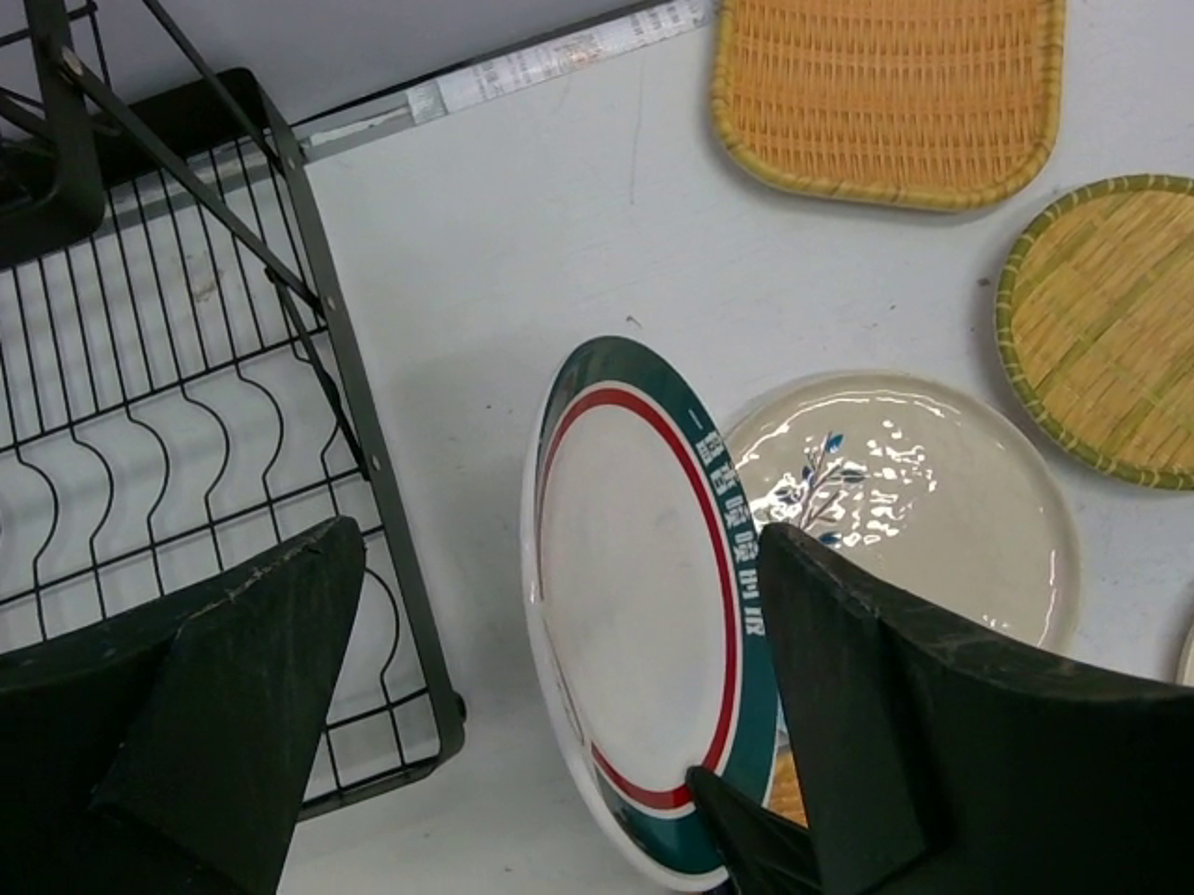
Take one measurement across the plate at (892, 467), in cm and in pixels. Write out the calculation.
Physical span ~ 18.7 cm
Edges: (756, 411), (1079, 557)
Span in pixels = sqrt((1079 - 756)**2 + (557 - 411)**2) = 354 px
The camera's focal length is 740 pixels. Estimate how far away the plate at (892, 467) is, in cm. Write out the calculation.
Depth = focal length * physical span / span in pixels = 740 * 18.7 / 354 = 39.1 cm
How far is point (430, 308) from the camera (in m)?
0.440
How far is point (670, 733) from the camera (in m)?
0.280
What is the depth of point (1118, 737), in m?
0.048
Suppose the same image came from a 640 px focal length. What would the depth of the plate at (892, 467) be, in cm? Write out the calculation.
Depth = focal length * physical span / span in pixels = 640 * 18.7 / 354 = 33.8 cm
